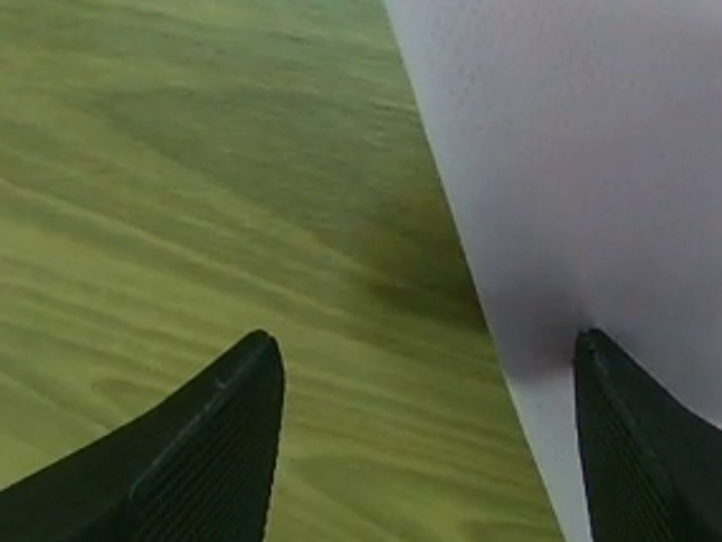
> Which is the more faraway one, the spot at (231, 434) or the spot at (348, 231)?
The spot at (348, 231).
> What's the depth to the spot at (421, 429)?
It's about 0.17m away.
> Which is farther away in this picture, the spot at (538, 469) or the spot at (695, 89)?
The farther one is the spot at (538, 469).
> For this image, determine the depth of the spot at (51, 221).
About 0.19m from the camera.
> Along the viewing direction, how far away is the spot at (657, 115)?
Approximately 0.13m.
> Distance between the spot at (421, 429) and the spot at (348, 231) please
Best guess: 0.04m.
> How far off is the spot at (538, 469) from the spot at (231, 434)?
Close to 0.07m.
